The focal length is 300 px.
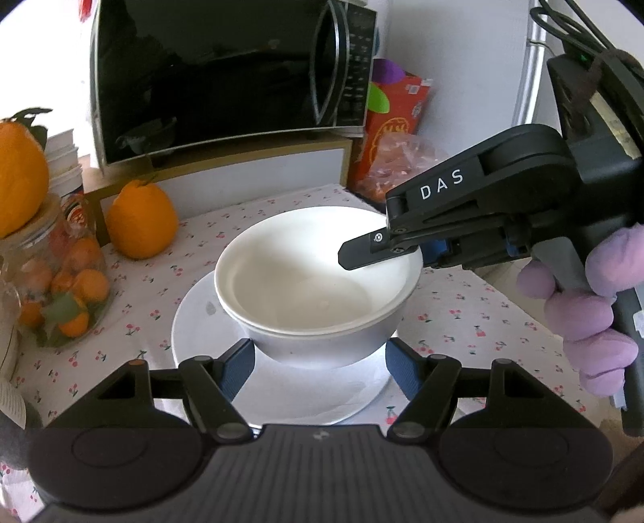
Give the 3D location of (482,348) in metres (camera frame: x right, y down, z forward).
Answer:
(0.169, 0.078, 0.271)

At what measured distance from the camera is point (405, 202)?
0.121 m

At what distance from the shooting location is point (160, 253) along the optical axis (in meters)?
0.344

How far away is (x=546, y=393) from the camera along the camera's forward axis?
6.3cm

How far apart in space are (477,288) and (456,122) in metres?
0.605

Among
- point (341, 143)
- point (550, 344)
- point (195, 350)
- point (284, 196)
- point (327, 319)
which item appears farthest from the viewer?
point (341, 143)

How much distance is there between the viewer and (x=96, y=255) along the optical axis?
25.3cm

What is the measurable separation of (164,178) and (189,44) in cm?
19.7

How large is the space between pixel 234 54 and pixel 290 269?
32.0cm

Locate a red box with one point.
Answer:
(395, 117)

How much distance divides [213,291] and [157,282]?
0.101m

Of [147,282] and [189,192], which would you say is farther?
[189,192]

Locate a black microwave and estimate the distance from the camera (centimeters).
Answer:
[226,81], 32.2 centimeters

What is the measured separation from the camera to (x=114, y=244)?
309 mm

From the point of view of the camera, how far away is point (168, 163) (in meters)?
0.390

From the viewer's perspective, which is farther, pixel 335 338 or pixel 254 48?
pixel 254 48

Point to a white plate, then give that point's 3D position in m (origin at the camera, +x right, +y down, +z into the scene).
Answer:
(282, 386), at (-0.028, 0.085, 0.212)

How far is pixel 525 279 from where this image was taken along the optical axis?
0.117 metres

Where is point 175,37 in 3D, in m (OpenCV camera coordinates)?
(-0.171, -0.280, 0.241)

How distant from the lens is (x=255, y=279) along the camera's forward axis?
0.576ft
